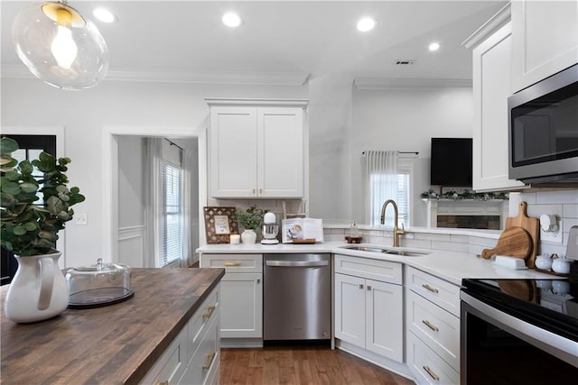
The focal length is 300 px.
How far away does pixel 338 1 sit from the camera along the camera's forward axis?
228 cm

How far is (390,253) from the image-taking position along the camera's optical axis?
266cm

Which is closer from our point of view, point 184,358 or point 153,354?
point 153,354

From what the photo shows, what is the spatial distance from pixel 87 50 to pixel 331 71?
104 inches

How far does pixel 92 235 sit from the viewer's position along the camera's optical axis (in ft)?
11.0

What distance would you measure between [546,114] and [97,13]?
3.05 meters

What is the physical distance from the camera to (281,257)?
274 centimetres

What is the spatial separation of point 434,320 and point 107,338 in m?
1.71

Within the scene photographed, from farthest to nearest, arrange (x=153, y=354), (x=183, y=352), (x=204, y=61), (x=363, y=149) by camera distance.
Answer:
(x=363, y=149) → (x=204, y=61) → (x=183, y=352) → (x=153, y=354)

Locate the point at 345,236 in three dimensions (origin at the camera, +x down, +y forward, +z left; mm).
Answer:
(477, 3273, -608)

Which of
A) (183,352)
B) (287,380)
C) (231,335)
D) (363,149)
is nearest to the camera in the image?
(183,352)

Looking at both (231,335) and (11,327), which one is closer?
(11,327)

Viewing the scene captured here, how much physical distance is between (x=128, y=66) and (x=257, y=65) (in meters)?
1.39

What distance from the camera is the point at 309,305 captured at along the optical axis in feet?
8.91

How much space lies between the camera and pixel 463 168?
4.70 meters

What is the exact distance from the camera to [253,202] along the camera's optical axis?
346 centimetres

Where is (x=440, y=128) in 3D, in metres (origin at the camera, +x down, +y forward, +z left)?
(-1.02, 4.84, -2.41)

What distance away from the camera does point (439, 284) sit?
69.2 inches

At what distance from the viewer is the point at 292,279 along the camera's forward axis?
2.72 m

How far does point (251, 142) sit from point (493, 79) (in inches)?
82.6

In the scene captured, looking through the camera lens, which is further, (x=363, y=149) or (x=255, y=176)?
(x=363, y=149)

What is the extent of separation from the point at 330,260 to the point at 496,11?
253 centimetres

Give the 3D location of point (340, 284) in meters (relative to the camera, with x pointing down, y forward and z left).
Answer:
(0.80, 2.65, -0.45)
